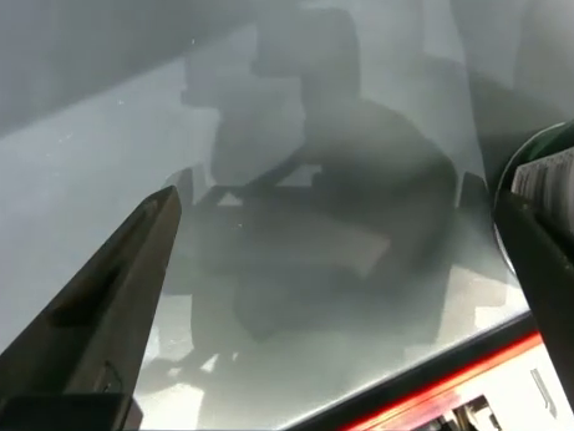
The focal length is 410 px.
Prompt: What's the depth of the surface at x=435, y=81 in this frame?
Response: 15.8 centimetres

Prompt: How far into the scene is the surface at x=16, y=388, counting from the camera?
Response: 6.9 centimetres

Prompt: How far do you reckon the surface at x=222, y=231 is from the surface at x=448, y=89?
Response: 10.5 centimetres

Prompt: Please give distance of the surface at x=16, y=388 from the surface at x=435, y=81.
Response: 15.9 centimetres

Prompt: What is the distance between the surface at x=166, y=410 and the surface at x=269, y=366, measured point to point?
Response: 4.2 centimetres

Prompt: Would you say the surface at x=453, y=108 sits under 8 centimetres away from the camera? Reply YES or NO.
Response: NO

